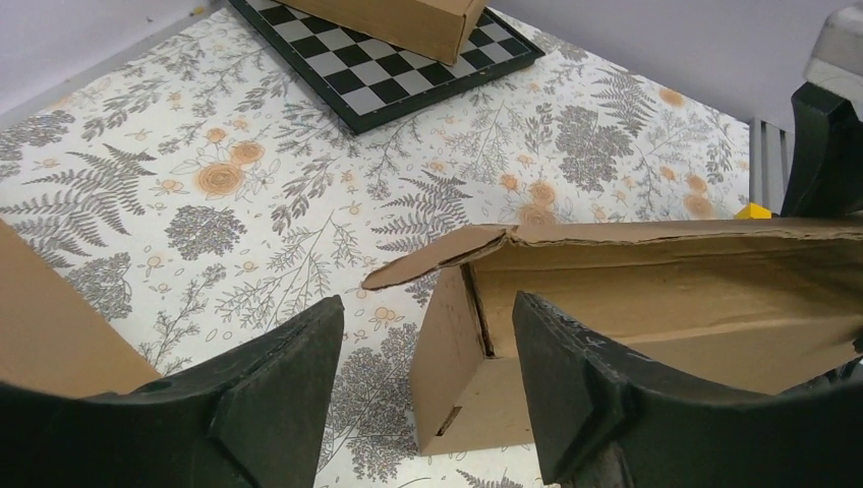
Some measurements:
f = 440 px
Q1. The chessboard at x=379, y=81 is the goal: which vertical direction on screen gets the box at x=727, y=295 there?
A1. up

Q2. To bring the chessboard at x=379, y=81 to the box at x=727, y=295, is the motion to the right or to the left in the image?
A2. right

Q3. Is the box at x=727, y=295 closer to the camera or farther from it than the chessboard at x=379, y=81?
A3. closer

